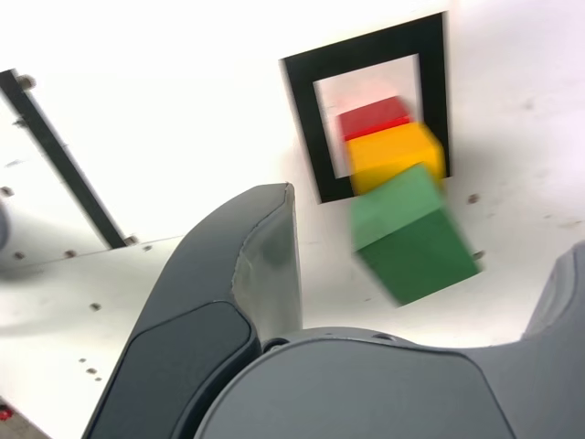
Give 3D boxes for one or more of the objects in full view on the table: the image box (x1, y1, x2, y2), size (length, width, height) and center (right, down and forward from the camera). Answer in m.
red cube: [338, 96, 412, 141]; [0.038, 0.007, 0.040]; [0.047, -0.063, 0.214] m

